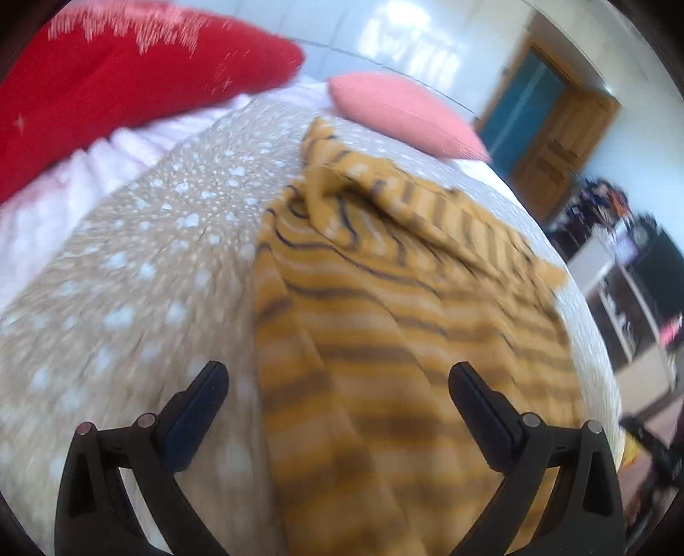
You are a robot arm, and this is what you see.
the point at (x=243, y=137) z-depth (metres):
0.32
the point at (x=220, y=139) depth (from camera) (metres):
0.30
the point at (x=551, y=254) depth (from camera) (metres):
0.53
